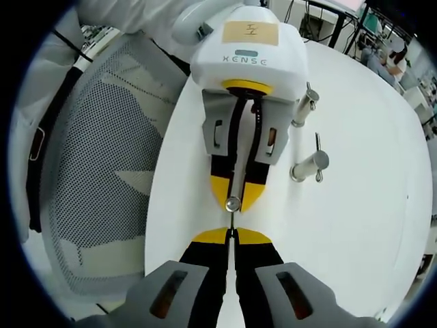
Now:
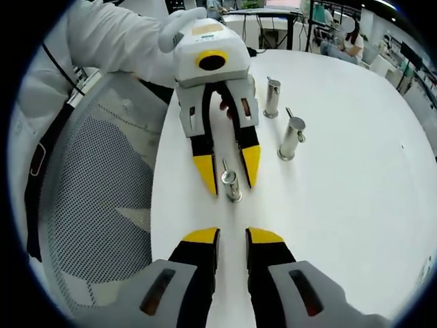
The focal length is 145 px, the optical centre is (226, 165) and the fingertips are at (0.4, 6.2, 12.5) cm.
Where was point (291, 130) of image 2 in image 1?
[313, 162]
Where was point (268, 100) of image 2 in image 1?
[299, 108]
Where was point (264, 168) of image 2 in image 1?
[272, 185]
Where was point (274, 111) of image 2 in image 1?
[301, 121]
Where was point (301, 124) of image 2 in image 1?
[325, 160]
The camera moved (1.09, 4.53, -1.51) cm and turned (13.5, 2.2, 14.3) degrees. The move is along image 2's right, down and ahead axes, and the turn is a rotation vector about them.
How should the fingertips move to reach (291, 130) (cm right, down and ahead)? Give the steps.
Same point in image 1: (313, 162)
Lens distortion: significant, but it mostly cancels in the depth
Corrected for the turn = (313, 162) rotated by (-13.5, -2.2, -14.3) degrees = (307, 175)
Parallax in y = 175 - 130 = 45 px
Pixels from centre = 175 - 165 = 10 px
Depth = (focal length · move down - pixels from centre · move ahead) / parallax = (145 · 4.53 - 10 · (-1.51)) / 45 = (656.85 - (-15.1)) / 45 = 671.95 / 45 = 14.9 cm
Right of the camera ≈ 7.4 cm
Down from the camera ≈ -4.0 cm
From the fingertips = (right, down, depth) - fingertips = (7.4, -4.0, 14.9) - (0.4, 6.2, 12.5) = (7.0, -10.2, 2.4) cm
Would closing now pinch that exact spot? no
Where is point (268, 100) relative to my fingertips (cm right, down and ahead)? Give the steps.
Same point in image 1: (299, 108)
Lens distortion: significant, but it mostly cancels in the depth
Corrected for the turn = (299, 108) rotated by (-13.5, -2.2, -14.3) degrees = (276, 131)
Parallax in y = 131 - 100 = 31 px
Pixels from centre = 131 - 165 = -34 px
Depth = (focal length · move down - pixels from centre · move ahead) / parallax = (145 · 4.53 - (-34) · (-1.51)) / 31 = (656.85 - 51.34) / 31 = 605.51 / 31 = 19.5 cm
Right of the camera ≈ 6.2 cm
Down from the camera ≈ -9.6 cm
From the fingertips = (right, down, depth) - fingertips = (6.2, -9.6, 19.5) - (0.4, 6.2, 12.5) = (5.8, -15.8, 7.0) cm
Would closing now pinch that exact spot? no
